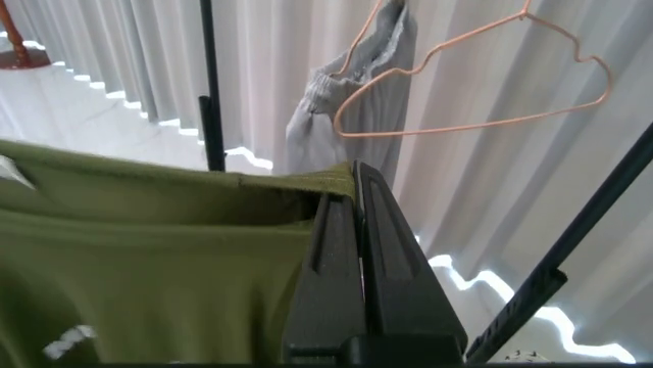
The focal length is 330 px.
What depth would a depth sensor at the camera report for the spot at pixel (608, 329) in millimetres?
1111 mm from the camera.
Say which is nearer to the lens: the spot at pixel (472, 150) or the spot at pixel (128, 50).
Should be the spot at pixel (472, 150).
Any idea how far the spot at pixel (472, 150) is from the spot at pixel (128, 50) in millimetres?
Best guess: 1760 mm.
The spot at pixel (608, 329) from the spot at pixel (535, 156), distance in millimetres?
That's roughly 674 mm.
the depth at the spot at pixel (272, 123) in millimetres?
Looks like 1532 mm.
